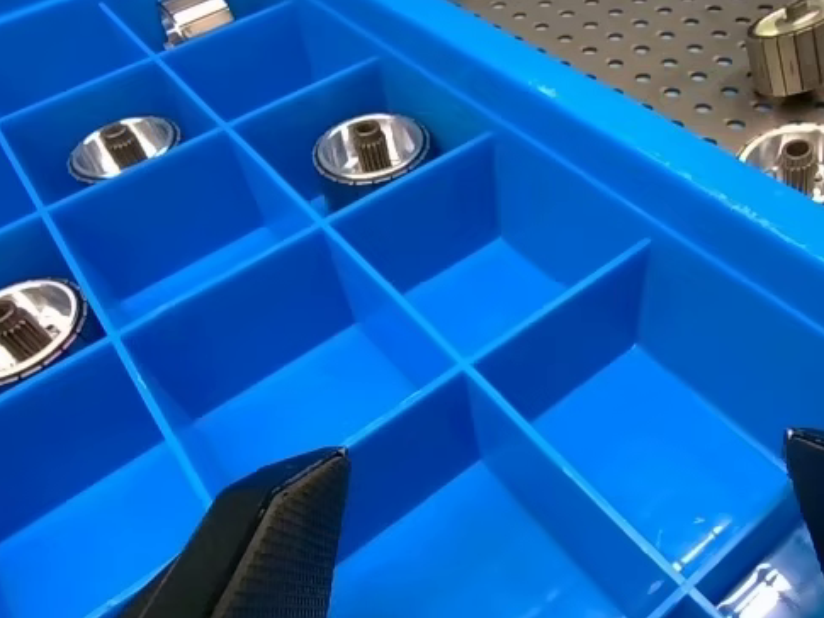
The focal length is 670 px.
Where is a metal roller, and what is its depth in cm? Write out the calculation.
Position in the image: (804, 44)
Edges: (792, 3), (816, 87)
Apparent size = √((816 - 792)² + (87 - 3)²) = 87 px
Real size ≈ 3.7 cm
Depth = focal length · real size / apparent size = 670 · 3.7 / 87 = 28.5 cm
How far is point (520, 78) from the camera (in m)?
0.17
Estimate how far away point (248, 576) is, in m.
0.07
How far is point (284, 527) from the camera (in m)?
0.08
